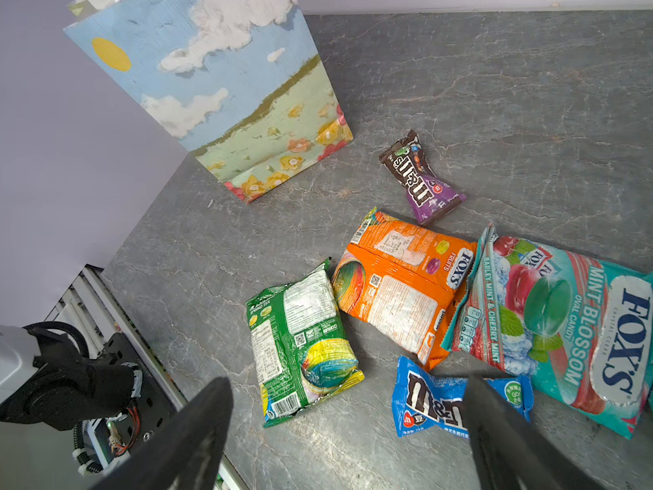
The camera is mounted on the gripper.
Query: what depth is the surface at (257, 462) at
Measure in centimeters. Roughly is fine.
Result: Somewhere near 32 centimeters.
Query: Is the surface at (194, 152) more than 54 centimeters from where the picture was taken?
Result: no
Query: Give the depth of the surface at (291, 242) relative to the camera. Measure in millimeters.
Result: It's 413 millimeters away.
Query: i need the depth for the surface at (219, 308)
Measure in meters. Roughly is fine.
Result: Depth: 0.42 meters.
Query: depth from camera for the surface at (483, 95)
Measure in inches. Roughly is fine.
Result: Approximately 14 inches.
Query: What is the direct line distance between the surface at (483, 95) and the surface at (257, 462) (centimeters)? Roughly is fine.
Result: I get 52 centimeters.
